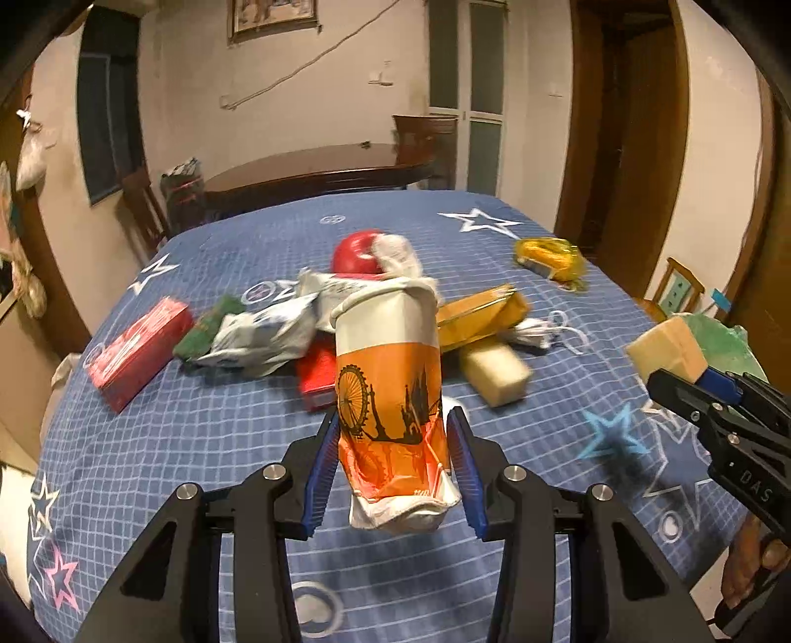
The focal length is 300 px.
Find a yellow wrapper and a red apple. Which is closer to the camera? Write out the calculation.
Yellow wrapper: at (473, 318), depth ≈ 22.6 cm
Red apple: at (352, 255), depth ≈ 28.3 cm
Comparison: 22.6 < 28.3
Closer: yellow wrapper
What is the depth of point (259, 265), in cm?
39.8
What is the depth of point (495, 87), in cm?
164.5
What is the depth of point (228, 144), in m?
1.56
